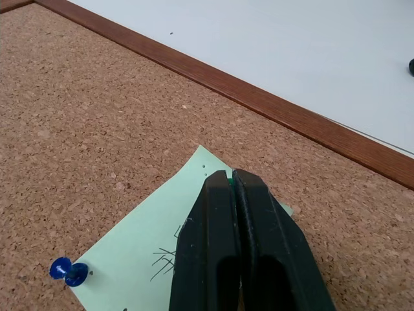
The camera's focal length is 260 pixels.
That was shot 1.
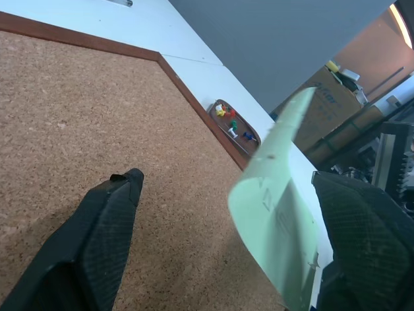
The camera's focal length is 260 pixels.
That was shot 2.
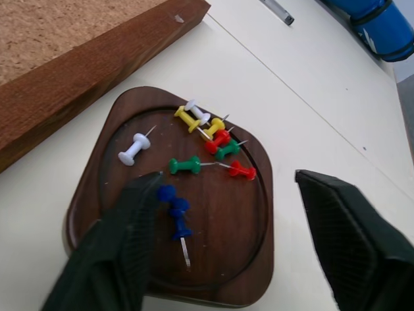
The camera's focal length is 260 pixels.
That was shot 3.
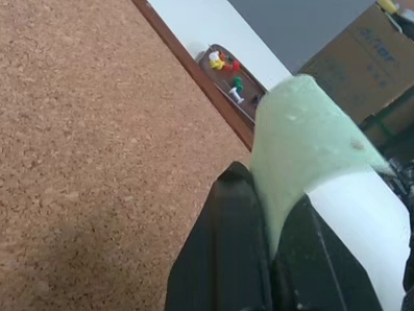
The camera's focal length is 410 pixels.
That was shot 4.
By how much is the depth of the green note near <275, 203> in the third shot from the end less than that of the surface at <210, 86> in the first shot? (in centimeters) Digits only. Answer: 5.5
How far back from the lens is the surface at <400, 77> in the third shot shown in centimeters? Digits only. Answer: 46.7
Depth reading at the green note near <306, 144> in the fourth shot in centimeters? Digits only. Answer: 8.2
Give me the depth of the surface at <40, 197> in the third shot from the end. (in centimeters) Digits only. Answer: 11.7
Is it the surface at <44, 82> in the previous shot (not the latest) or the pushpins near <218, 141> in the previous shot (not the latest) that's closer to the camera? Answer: surface at <44, 82> in the previous shot (not the latest)
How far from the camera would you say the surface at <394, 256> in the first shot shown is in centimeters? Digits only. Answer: 9.9
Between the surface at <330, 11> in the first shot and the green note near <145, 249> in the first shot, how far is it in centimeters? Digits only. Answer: 28.4
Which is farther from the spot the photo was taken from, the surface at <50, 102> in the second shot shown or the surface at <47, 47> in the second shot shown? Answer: surface at <47, 47> in the second shot shown
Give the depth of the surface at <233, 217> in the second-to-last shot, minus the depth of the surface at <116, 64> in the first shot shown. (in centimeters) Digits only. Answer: -2.6
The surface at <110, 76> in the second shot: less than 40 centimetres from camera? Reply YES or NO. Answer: YES
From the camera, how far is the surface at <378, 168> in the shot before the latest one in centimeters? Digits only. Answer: 27.2
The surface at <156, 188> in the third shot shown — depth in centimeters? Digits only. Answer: 9.5
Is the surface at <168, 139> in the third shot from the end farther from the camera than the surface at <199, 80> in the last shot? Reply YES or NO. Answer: NO
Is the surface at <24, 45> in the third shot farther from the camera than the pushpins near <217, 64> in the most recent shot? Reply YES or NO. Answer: NO
